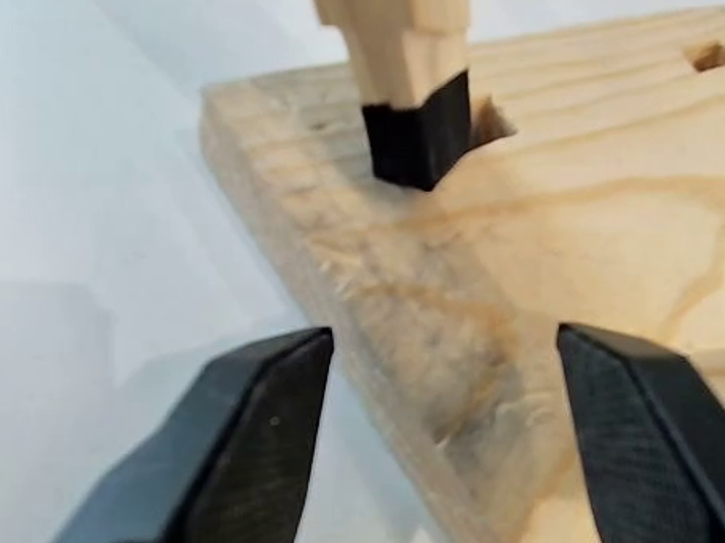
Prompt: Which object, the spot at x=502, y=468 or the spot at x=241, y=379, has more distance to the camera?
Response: the spot at x=502, y=468

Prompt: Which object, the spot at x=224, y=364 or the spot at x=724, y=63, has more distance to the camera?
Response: the spot at x=724, y=63

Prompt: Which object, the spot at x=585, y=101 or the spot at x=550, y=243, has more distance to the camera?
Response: the spot at x=585, y=101

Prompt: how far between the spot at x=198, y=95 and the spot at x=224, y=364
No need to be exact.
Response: about 4 inches

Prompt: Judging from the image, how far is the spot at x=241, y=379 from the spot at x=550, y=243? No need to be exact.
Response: about 3 inches

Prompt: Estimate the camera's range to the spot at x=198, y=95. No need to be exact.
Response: about 6 inches

